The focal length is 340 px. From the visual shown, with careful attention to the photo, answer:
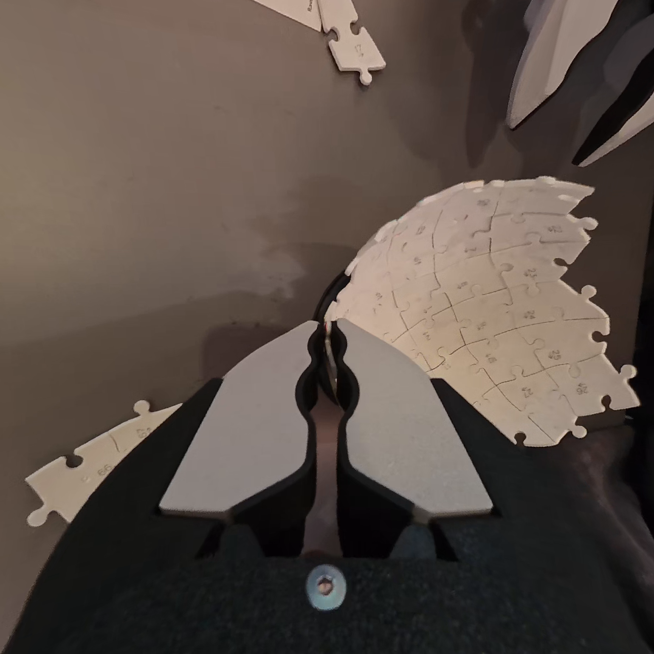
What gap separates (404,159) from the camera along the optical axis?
0.631 ft

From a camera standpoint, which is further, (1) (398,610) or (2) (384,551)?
(2) (384,551)

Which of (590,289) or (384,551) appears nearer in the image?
(590,289)

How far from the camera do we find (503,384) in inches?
7.09

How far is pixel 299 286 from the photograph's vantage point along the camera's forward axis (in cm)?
17.2

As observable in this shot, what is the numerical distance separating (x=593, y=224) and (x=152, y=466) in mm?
164

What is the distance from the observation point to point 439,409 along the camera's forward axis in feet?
0.274

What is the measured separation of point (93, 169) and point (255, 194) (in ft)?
0.197

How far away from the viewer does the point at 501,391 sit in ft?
0.590

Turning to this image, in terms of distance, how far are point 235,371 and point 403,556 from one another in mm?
64

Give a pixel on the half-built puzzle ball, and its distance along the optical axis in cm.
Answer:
(497,317), 17.8 cm

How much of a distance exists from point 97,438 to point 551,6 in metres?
0.254

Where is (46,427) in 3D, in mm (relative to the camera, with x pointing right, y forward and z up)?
(-107, 130, -39)

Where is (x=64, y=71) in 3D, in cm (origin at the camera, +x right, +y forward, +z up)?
(-9.0, 12.5, 8.7)

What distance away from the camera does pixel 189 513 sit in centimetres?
6.1

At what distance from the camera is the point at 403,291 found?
0.175 metres

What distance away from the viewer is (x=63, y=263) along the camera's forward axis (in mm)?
129

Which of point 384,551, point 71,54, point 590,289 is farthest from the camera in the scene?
point 384,551
